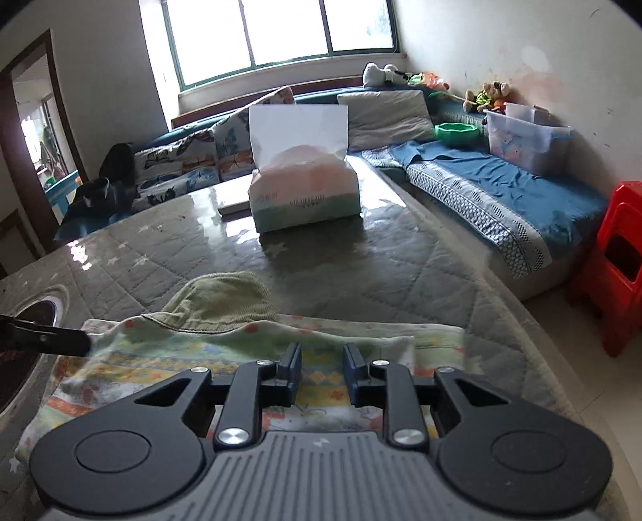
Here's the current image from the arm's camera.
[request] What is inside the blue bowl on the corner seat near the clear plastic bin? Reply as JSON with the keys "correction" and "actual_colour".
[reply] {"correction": "The bowl on the seat is not blue, and nothing can be seen inside it.", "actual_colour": "green"}
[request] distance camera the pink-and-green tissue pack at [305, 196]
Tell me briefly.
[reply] The pink-and-green tissue pack at [305, 196] appears at a camera distance of 30.7 cm.
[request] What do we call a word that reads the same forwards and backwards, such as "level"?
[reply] It is called a palindrome.
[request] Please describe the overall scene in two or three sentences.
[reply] A black gripper reaches over a table with a grey quilted cover, where a colourful patterned cloth item lies spread out near a pack of tissues. Behind the table is a corner seat with cushions, blue fabric, soft toys and a clear plastic bin. Daylight comes in through a window, and there is an open doorway on the left.
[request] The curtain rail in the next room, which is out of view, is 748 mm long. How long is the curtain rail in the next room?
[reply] 748 mm
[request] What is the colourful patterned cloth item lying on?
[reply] It is lying on the table with the grey quilted cover.
